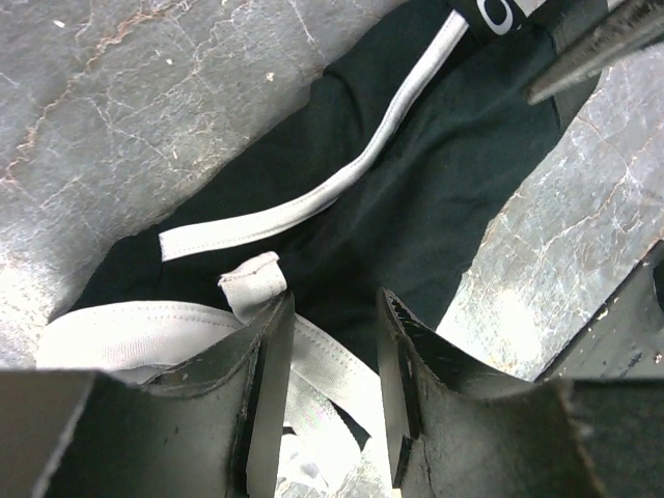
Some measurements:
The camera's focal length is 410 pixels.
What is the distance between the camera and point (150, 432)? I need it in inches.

Around 1.7 in.

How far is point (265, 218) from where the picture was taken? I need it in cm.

Approximately 13.6 cm.

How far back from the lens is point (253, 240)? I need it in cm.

About 13.7 cm.

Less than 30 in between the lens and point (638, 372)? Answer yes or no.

yes

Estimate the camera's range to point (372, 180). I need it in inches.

Depth: 5.9 in.

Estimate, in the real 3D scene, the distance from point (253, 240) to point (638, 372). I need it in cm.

About 33.0 cm, straight-line.

